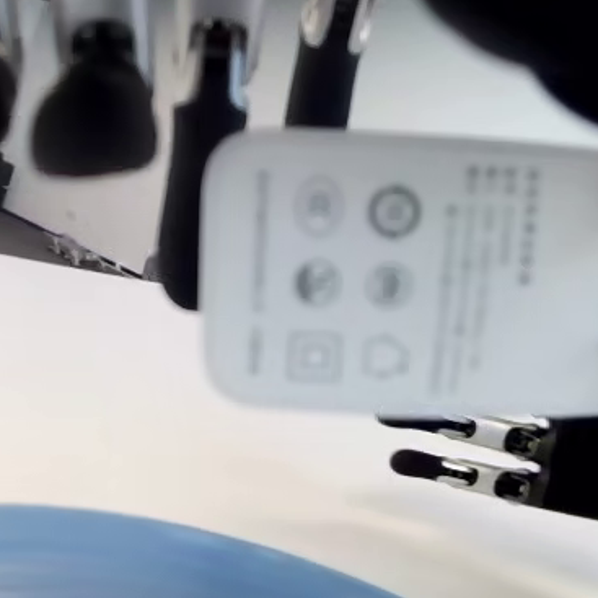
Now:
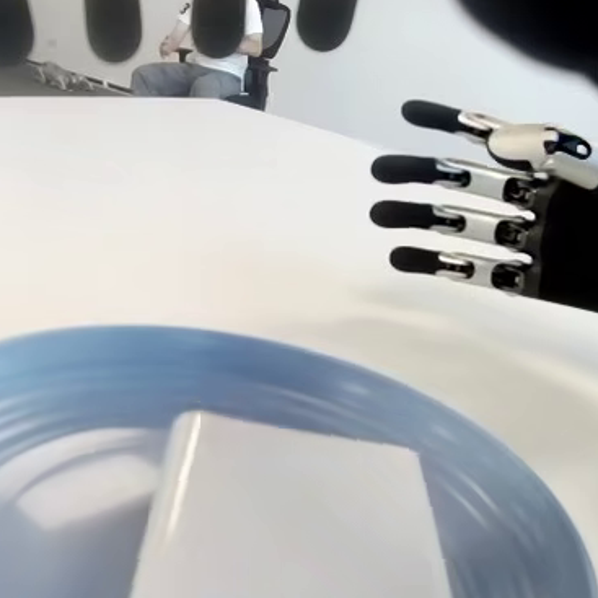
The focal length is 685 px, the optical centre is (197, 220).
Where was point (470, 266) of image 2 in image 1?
[473, 473]
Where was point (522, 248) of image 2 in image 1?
[531, 456]
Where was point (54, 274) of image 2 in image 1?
[37, 439]
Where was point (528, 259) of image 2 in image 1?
[536, 468]
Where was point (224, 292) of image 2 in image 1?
[210, 485]
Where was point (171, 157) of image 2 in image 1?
[175, 345]
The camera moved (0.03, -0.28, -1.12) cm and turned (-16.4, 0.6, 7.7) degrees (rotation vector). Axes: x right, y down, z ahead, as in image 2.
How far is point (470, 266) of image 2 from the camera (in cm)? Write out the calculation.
Same point in image 1: (473, 473)
Lens distortion: too large to triangulate
Depth by eye: about 29.2 cm
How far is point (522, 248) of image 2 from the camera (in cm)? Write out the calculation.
Same point in image 1: (531, 456)
Lens distortion: too large to triangulate
Depth by eye: about 27.4 cm
